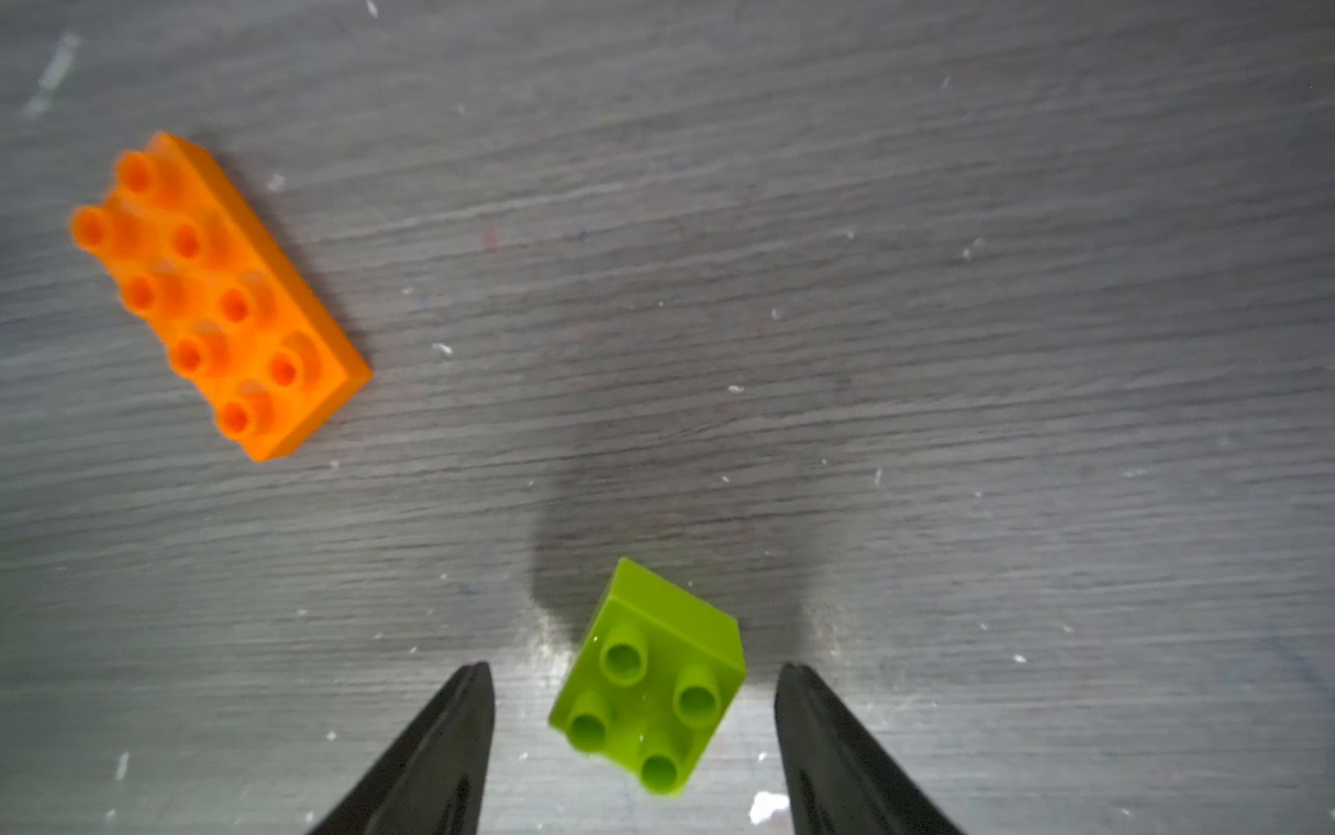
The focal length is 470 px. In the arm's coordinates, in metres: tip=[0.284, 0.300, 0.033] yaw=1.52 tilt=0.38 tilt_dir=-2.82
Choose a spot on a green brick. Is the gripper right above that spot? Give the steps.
Green brick: pixel (656, 676)
Where the gripper would land: (651, 686)
Gap right in the image ~ 0.001 m
Gap up in the image ~ 0.004 m
Image right, in the arm's axes = (cos(yaw), sin(yaw)) = (cos(1.52), sin(1.52)) = (0.051, 0.999)
Image up, in the arm's axes = (-sin(yaw), cos(yaw)) = (-0.999, 0.051)
Move = gap right * image right + gap up * image up = 0.001 * (0.051, 0.999) + 0.004 * (-0.999, 0.051) = (-0.004, 0.001) m
Goal = tip + move = (0.284, 0.300) + (-0.004, 0.001) = (0.280, 0.301) m
Distance to move = sqrt((-0.004)**2 + 0.001**2) = 0.004 m
Lined up (within 0.02 m)? 0.004 < 0.02, so yes
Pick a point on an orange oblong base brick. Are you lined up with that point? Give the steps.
Orange oblong base brick: pixel (174, 233)
Where the gripper would land: (651, 686)
Gap right in the image ~ -0.101 m
Gap up in the image ~ 0.085 m
Image right, in the arm's axes = (cos(yaw), sin(yaw)) = (cos(1.52), sin(1.52)) = (0.051, 0.999)
Image up, in the arm's axes = (-sin(yaw), cos(yaw)) = (-0.999, 0.051)
Move = gap right * image right + gap up * image up = -0.101 * (0.051, 0.999) + 0.085 * (-0.999, 0.051) = (-0.090, -0.097) m
Goal = tip + move = (0.284, 0.300) + (-0.090, -0.097) = (0.194, 0.203) m
Distance to move = sqrt((-0.090)**2 + (-0.097)**2) = 0.132 m
Lined up (within 0.02 m)? 0.132 >= 0.02, so no
